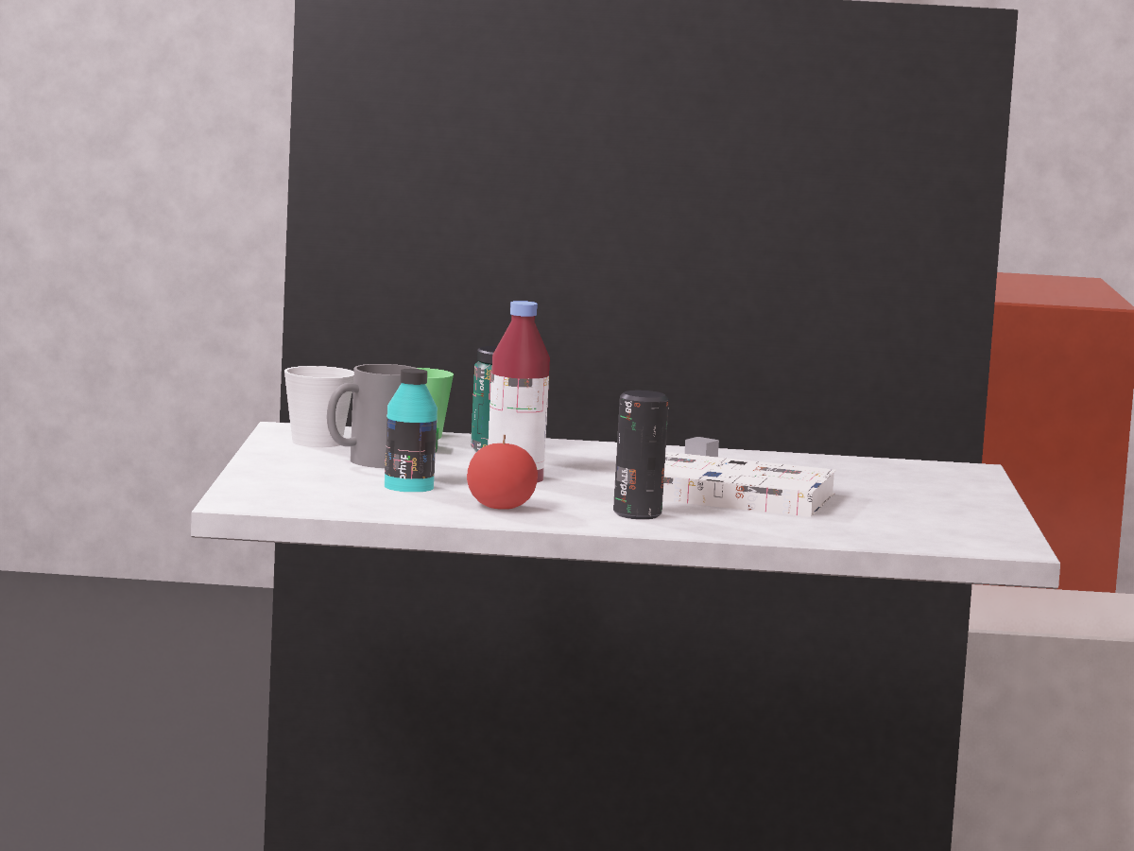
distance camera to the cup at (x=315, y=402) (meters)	3.5
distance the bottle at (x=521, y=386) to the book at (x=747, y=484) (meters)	0.3
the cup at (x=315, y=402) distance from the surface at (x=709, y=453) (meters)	0.5
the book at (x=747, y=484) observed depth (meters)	3.3
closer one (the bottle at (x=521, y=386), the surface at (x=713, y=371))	bottle at (x=521, y=386)
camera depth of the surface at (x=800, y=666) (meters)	4.0
